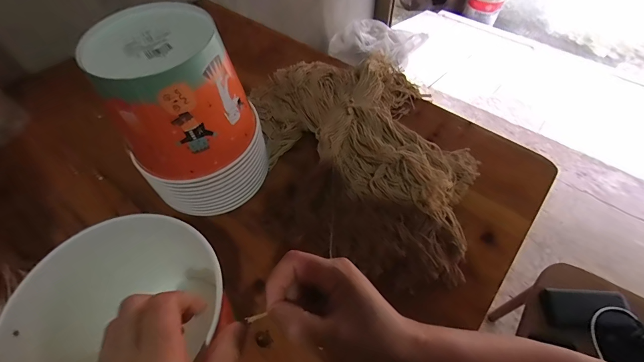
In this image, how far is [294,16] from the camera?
1.072m

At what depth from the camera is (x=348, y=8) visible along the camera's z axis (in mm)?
1282

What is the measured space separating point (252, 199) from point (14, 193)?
33.5cm

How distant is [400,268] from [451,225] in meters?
0.085

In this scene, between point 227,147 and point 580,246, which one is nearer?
point 227,147

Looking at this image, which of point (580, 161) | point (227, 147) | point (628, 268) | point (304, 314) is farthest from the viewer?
point (580, 161)

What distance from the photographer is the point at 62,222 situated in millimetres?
437

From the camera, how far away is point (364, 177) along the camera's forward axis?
41.5 cm

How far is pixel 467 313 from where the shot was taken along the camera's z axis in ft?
1.205

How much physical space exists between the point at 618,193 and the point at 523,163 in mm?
1161

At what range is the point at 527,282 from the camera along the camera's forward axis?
1.056m

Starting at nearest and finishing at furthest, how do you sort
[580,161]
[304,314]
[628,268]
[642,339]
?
[304,314], [642,339], [628,268], [580,161]

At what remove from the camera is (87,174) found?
480 mm

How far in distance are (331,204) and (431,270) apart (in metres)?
0.143

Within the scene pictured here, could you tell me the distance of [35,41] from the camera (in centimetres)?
62.8

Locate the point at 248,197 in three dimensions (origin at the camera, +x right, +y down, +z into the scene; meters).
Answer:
(-0.102, 0.023, 0.449)

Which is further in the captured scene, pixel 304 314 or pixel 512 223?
pixel 512 223

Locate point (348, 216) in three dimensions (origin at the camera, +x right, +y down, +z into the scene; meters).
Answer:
(0.033, 0.044, 0.402)

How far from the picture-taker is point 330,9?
1216 millimetres

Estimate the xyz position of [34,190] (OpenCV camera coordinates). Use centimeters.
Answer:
(-41.1, 1.3, 45.8)

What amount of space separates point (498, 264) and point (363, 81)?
0.311 meters

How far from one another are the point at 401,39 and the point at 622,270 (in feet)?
3.635

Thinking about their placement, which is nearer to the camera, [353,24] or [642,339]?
[642,339]
